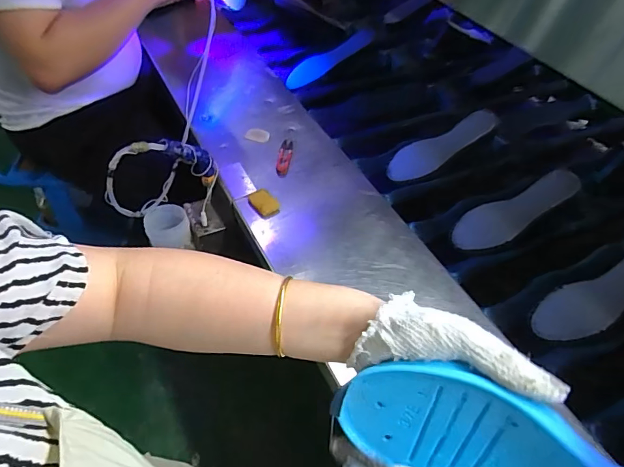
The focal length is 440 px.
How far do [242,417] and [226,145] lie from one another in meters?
0.787

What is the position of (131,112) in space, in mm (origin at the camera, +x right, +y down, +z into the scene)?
(-445, -298, 1080)

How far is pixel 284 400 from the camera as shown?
1222mm

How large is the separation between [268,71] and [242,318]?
0.867m

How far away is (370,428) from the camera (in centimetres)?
30.8

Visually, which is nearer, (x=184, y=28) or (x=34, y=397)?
(x=34, y=397)

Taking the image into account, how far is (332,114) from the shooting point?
41.24 inches

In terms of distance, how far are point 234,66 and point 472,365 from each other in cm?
95.7

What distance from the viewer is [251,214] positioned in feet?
2.347

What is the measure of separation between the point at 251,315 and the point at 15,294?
0.469 ft

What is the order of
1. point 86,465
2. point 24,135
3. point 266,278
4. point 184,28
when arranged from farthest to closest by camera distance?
point 184,28 → point 24,135 → point 266,278 → point 86,465

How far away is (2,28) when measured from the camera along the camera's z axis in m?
0.727

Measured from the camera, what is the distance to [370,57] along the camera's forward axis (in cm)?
118.4

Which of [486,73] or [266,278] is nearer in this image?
[266,278]

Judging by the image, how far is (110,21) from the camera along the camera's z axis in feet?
2.580

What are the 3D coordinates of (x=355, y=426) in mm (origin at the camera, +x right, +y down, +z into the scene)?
(31, 137, 308)

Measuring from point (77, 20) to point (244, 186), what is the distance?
41.3cm

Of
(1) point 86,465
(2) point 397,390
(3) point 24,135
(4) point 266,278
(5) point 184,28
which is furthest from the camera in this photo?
(5) point 184,28

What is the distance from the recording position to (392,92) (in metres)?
1.134

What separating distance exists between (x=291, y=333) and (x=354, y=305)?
0.051m

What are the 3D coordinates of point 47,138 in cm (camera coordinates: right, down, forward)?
(-66.2, -23.7, 109.5)

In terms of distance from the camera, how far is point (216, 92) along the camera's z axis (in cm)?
95.8
